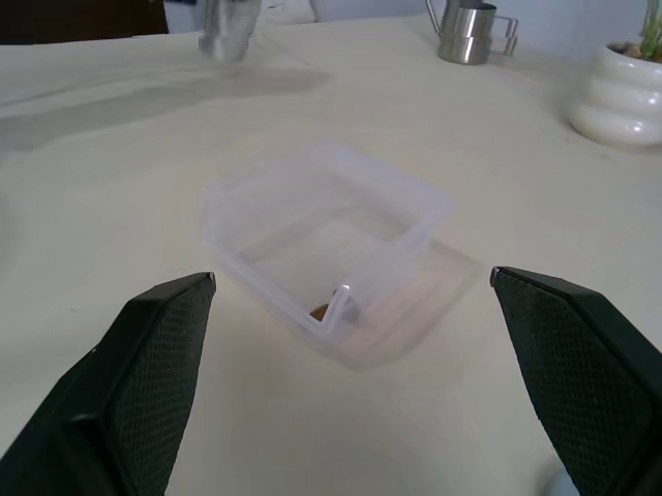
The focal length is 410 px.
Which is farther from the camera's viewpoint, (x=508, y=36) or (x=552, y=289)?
(x=508, y=36)

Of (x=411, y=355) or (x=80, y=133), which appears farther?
(x=80, y=133)

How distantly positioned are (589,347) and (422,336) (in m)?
0.153

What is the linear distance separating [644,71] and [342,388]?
400 millimetres

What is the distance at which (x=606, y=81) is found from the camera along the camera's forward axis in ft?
1.278

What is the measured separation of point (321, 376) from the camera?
19.2 cm

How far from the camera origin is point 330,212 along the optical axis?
0.293 metres

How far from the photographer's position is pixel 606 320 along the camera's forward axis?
2.70 inches

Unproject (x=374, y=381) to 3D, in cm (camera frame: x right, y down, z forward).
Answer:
(2.4, 6.4, 19.3)

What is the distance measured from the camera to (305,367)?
19.6 centimetres

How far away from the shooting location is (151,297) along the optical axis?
78 mm

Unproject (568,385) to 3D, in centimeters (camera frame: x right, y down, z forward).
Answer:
(4.4, 2.5, 7.2)

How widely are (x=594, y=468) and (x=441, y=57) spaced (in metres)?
0.647

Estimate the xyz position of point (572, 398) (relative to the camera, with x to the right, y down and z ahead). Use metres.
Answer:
(0.044, 0.027, 0.071)

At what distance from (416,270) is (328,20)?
94.4 cm

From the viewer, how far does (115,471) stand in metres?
0.058

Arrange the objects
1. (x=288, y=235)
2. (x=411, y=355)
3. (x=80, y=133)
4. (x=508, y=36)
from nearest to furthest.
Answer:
1. (x=411, y=355)
2. (x=288, y=235)
3. (x=80, y=133)
4. (x=508, y=36)

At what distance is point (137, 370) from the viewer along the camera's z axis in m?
0.062

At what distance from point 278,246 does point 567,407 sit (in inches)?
8.15

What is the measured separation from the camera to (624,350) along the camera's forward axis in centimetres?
6.2

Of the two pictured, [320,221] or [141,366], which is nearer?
[141,366]

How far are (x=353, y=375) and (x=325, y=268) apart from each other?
0.075 meters

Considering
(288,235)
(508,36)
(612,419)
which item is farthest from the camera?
(508,36)
